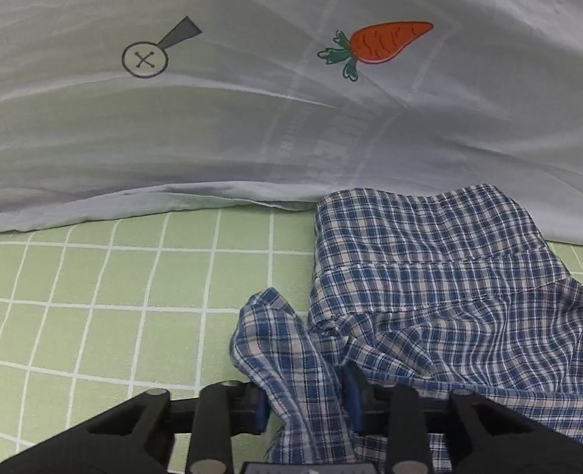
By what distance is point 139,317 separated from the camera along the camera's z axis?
0.186m

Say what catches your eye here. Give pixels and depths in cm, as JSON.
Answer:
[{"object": "pale printed cover", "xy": [264, 115], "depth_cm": 21.6}, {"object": "green checked sheet", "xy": [80, 299], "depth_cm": 18.9}, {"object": "blue plaid shirt", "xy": [447, 299], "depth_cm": 18.2}]

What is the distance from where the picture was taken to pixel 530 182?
26.5cm

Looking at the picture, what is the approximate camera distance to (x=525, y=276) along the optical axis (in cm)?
19.2

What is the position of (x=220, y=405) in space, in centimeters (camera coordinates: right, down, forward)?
(-2.0, 4.5, 8.5)

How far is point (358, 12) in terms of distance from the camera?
166 mm

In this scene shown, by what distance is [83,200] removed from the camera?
0.235 metres

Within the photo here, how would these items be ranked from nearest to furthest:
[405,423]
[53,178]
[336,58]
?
[405,423] < [336,58] < [53,178]

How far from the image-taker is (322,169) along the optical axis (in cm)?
25.5

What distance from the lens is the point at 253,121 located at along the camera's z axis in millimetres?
219

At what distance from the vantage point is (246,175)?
9.81 inches

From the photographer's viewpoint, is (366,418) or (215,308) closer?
(366,418)

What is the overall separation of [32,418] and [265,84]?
24.3cm

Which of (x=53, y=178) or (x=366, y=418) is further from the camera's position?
(x=53, y=178)

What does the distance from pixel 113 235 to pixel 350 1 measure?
0.215 meters

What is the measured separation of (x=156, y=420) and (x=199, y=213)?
0.605 feet

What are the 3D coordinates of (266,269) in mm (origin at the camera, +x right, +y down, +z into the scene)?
(-16, 20, 217)

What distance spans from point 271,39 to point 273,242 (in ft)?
0.432
